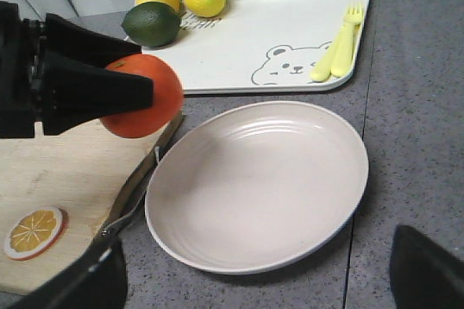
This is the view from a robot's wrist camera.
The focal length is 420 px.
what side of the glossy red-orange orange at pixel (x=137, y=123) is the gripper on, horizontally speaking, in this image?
Right.
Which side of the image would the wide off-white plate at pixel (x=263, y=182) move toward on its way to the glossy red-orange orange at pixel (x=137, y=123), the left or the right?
Left.
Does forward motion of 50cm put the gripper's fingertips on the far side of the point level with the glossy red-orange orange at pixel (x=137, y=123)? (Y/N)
Y.
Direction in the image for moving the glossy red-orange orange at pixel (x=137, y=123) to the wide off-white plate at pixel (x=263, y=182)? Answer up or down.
Down.
